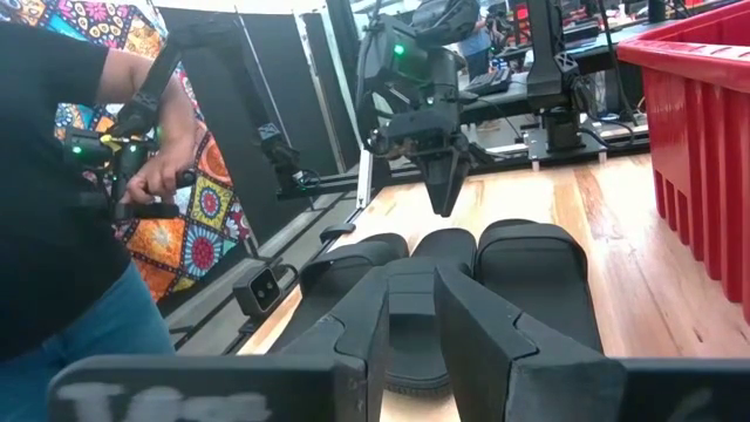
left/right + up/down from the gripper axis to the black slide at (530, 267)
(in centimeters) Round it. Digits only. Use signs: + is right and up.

13, -12

